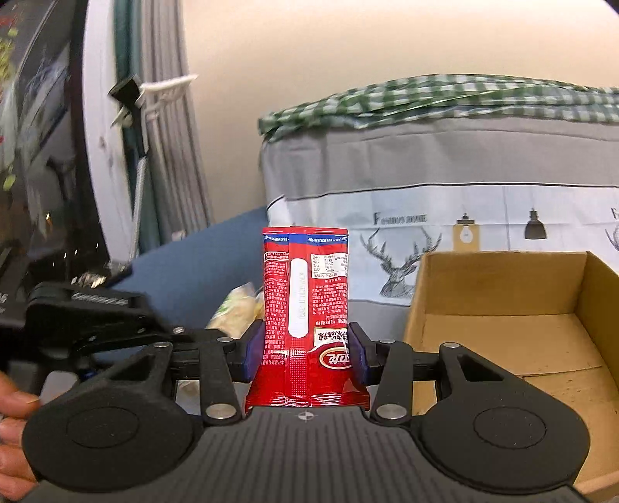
Let me know the depth of the point at (x=508, y=189). Answer: 20 inches
Find the open cardboard box. Give the pixel, then the depth in inches. Not visible? Then just say missing. Answer: (x=514, y=332), 13 inches
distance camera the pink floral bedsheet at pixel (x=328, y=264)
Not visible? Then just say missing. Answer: missing
Locate the green check cloth with one point. Not visible? Then just say missing. Answer: (x=444, y=96)
the point at (x=139, y=155) further than 14 inches from cam
True or false? Answer: true
